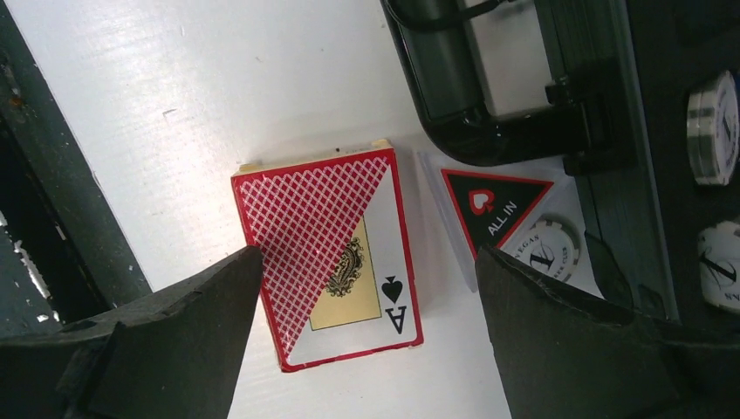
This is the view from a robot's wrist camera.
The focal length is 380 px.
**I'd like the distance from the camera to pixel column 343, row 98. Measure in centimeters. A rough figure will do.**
16

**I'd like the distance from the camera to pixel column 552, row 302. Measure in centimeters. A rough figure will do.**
9

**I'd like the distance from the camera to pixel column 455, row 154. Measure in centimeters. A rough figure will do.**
16

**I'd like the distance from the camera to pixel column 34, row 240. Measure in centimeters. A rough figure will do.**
16

